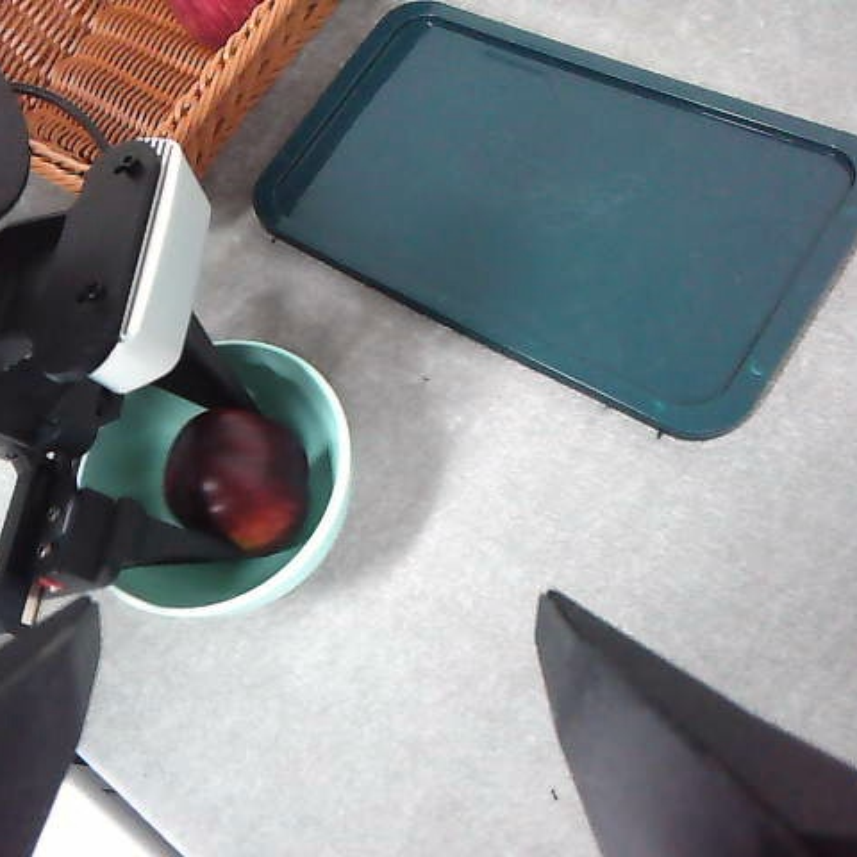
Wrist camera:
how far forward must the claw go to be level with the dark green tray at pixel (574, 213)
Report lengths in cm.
29.3 cm.
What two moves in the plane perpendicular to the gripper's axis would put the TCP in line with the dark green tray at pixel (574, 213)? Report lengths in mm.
122 mm right, 27 mm up.
